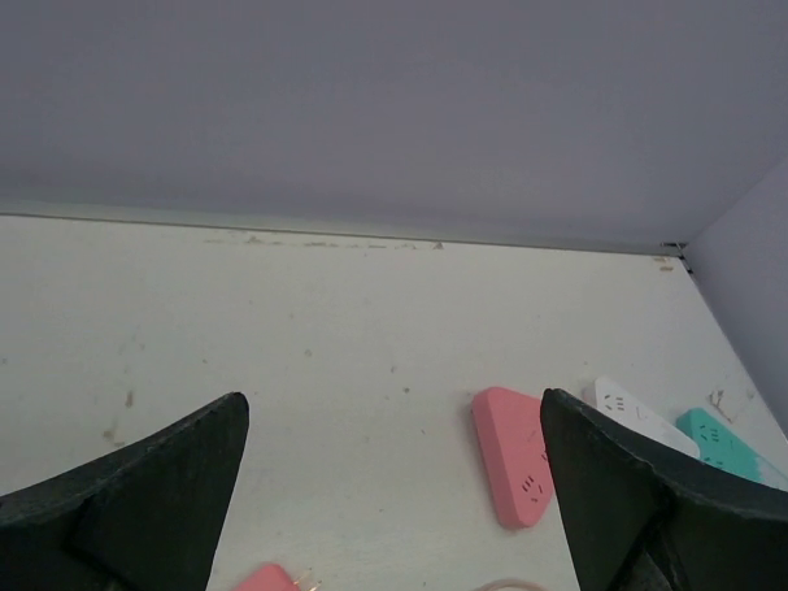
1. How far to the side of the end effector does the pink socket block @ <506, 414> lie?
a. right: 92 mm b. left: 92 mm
a. right: 92 mm
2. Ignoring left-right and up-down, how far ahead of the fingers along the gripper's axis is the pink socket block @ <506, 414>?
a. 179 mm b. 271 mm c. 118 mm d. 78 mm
a. 179 mm
